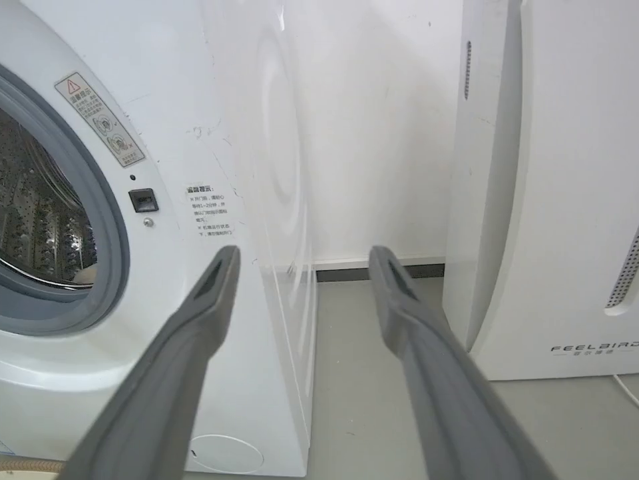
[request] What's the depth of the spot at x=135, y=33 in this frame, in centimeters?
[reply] 21.0 cm
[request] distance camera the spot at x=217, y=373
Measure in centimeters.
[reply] 37.6 cm
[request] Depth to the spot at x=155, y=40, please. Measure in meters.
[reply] 0.212 m
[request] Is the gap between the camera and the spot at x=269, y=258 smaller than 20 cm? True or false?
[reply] false
